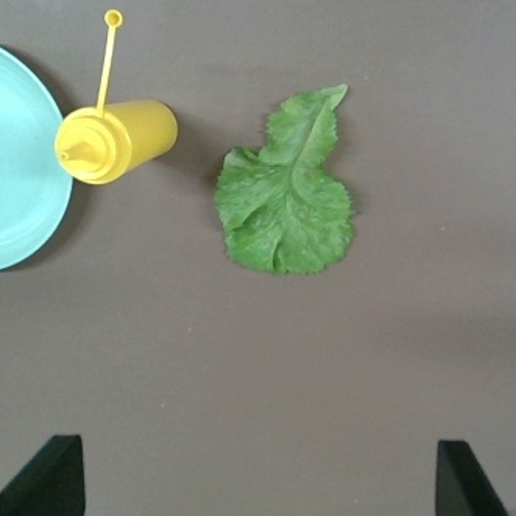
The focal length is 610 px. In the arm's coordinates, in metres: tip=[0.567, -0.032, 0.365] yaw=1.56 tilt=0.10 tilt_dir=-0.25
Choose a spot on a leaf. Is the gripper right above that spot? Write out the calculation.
Leaf: pixel (286, 211)
Going straight down, the gripper lands at: (297, 213)
Offset right in the image: about -0.010 m
Offset up in the image: about 0.002 m
Image right, in the arm's axes = (cos(yaw), sin(yaw)) = (cos(1.56), sin(1.56)) = (0.011, 1.000)
Image up, in the arm's axes = (-sin(yaw), cos(yaw)) = (-1.000, 0.011)
Move = offset right * image right + offset up * image up = -0.010 * (0.011, 1.000) + 0.002 * (-1.000, 0.011) = (-0.002, -0.010) m
Goal = tip + move = (0.567, -0.032) + (-0.002, -0.010) = (0.565, -0.042) m
Distance to move = sqrt((-0.002)^2 + (-0.010)^2) = 0.010 m
Lined up (within 0.02 m)? 0.010 < 0.02, so yes
